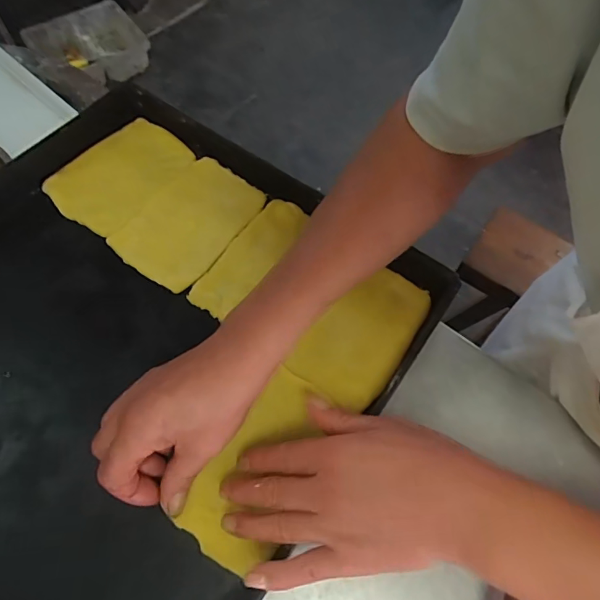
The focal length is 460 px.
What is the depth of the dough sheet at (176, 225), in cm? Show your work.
Opposite edges: (139, 271), (236, 175)
Physical size ~ 13.9 cm
Apparent size = sqrt((236 - 139)**2 + (271 - 175)**2) = 136 px
Distance from the camera = focal length * physical size / apparent size = 460 * 13.9 / 136 = 47.0 cm
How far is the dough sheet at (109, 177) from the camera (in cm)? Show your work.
Opposite edges: (64, 216), (170, 132)
Physical size ~ 14.2 cm
Apparent size = sqrt((170 - 64)**2 + (216 - 132)**2) = 135 px
Distance from the camera = focal length * physical size / apparent size = 460 * 14.2 / 135 = 48.4 cm
